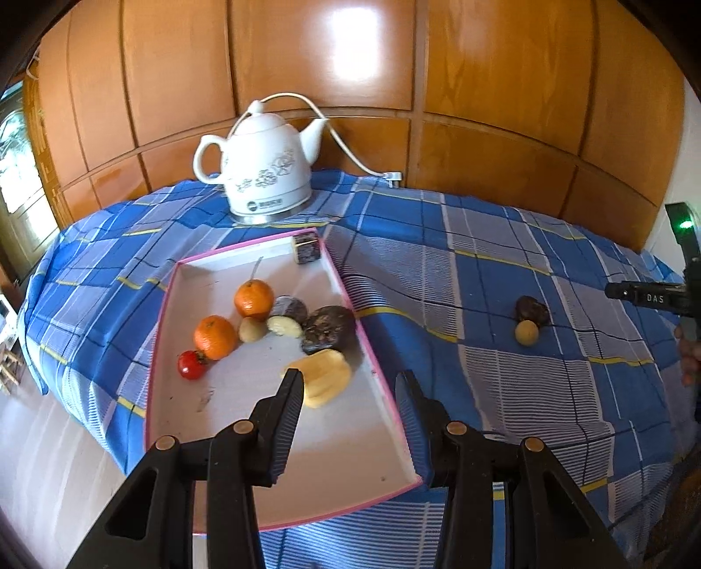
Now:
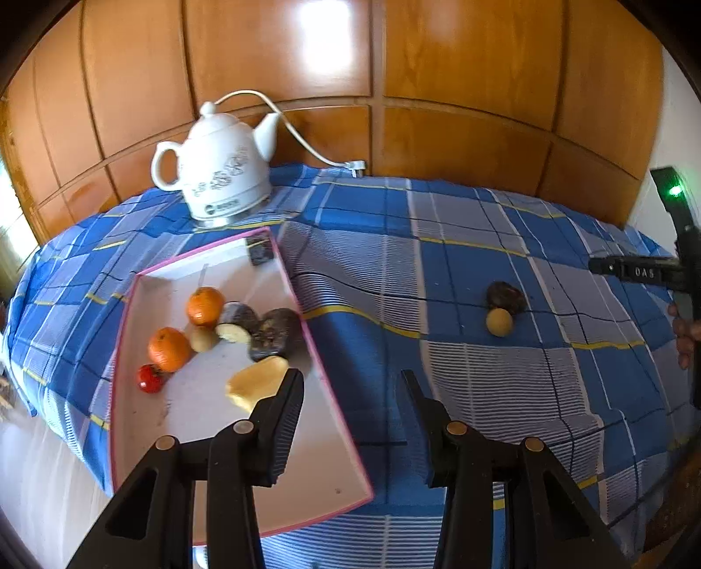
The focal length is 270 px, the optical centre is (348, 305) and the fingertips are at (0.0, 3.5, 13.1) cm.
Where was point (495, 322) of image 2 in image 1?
[523, 332]
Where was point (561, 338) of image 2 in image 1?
[579, 352]
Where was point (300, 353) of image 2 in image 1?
[352, 349]
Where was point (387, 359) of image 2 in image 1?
[432, 359]
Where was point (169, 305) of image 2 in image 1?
[212, 294]
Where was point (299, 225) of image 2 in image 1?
[343, 229]
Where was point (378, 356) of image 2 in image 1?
[423, 355]
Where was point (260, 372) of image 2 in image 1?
[315, 364]
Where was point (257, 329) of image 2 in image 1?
[311, 324]
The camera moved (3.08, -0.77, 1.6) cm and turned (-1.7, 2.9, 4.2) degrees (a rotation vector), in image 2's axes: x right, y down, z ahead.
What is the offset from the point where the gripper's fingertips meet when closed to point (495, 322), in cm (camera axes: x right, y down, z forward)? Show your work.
Same point in image 1: (523, 332)
Lens distortion: too large to triangulate
Depth ≈ 22.4 cm
Right of the camera ≈ 13.7 cm
Down from the camera ≈ 1.6 cm
From the fingertips = (right, down, depth) − fingertips = (13.7, 1.6, 22.4) − (0.0, 3.5, 13.1) = (13.7, -1.9, 9.3) cm
Between the fingers? no
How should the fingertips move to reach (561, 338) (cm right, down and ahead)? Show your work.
Same point in image 1: (579, 352)
Lens distortion: too large to triangulate
Depth ≈ 22.3 cm
Right of the camera ≈ 23.1 cm
Down from the camera ≈ 3.6 cm
From the fingertips = (right, down, depth) − fingertips = (23.1, 3.6, 22.3) − (0.0, 3.5, 13.1) = (23.1, 0.1, 9.2) cm
Between the fingers? no
